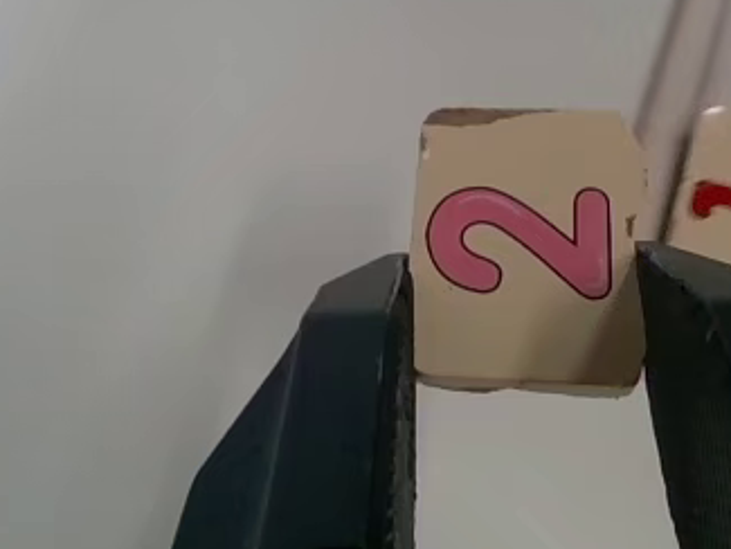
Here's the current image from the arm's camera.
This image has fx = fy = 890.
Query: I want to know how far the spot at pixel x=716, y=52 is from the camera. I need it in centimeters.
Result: 17.6 centimeters.
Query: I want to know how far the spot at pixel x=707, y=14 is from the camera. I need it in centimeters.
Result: 18.1 centimeters.
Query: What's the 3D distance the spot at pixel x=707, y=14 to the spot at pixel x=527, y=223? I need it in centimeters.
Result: 10.9 centimeters.
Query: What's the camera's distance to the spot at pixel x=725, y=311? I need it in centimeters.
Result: 7.6 centimeters.
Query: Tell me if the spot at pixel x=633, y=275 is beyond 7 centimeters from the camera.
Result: Yep.
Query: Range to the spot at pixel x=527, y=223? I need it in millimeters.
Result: 101 millimeters.
